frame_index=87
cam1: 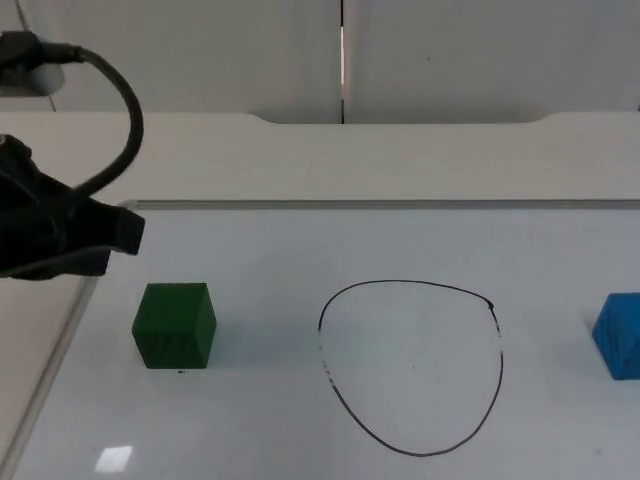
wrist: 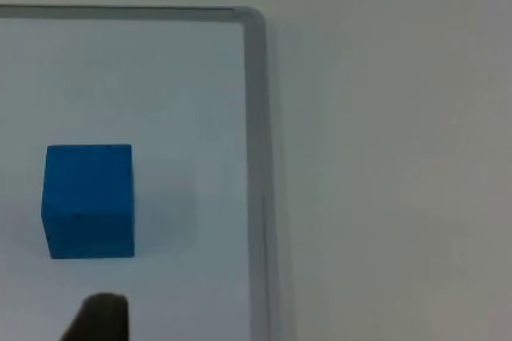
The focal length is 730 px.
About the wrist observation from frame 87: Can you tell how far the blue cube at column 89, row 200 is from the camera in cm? approximately 39.4 cm
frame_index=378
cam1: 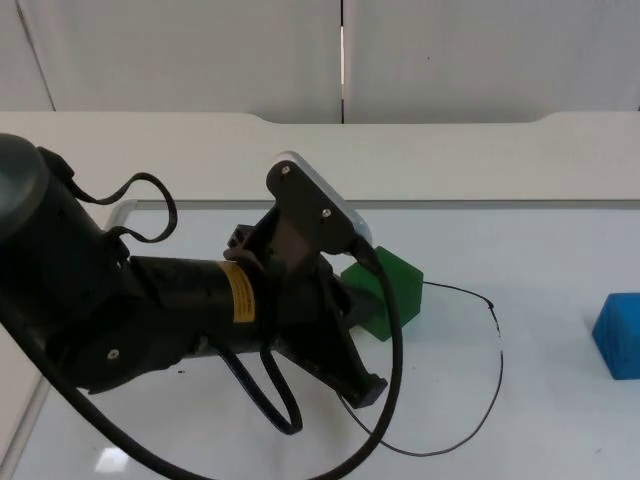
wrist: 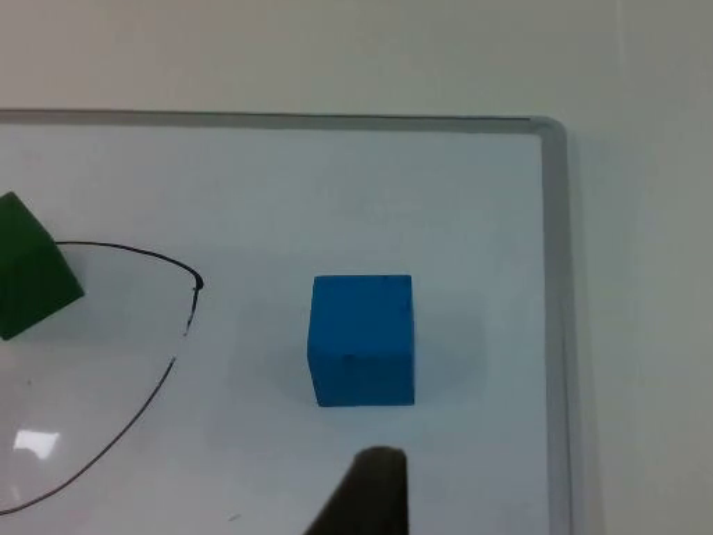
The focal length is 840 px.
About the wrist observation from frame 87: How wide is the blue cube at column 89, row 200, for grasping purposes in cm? approximately 4.9 cm
